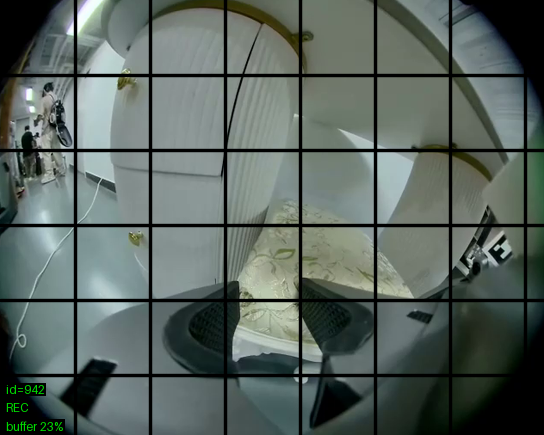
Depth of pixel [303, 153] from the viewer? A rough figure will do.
55 cm
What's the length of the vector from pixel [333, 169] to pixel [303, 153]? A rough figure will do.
16 cm
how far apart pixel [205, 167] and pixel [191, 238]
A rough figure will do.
11 cm
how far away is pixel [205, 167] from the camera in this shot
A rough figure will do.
14 cm
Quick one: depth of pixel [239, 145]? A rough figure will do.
15 cm
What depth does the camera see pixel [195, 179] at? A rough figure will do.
14 cm
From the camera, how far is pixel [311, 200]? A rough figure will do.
63 cm
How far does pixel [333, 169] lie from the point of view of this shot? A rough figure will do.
55 cm
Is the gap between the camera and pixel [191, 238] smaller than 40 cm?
yes
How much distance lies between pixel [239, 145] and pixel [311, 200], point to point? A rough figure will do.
54 cm
